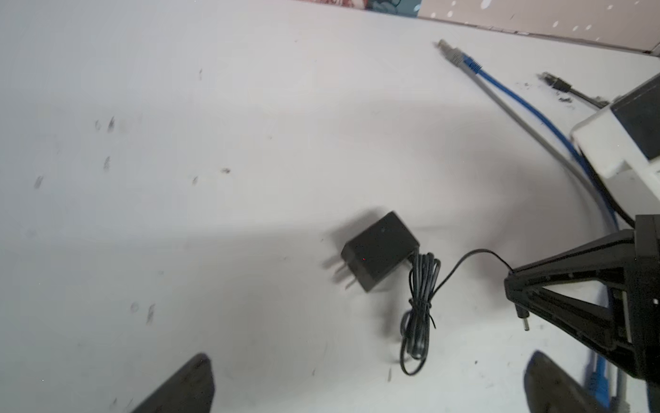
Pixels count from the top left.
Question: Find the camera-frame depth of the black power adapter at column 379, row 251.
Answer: Approximately 23.6cm.

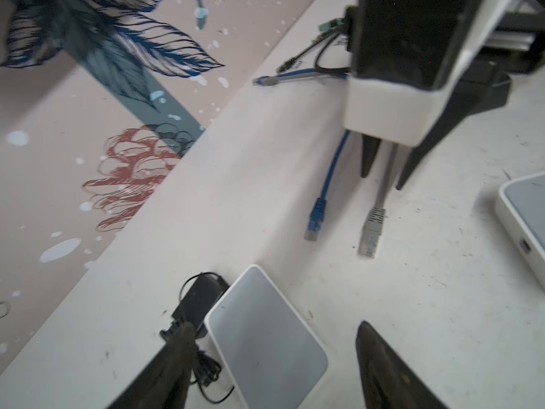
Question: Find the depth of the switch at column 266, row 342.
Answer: Approximately 18.4cm.

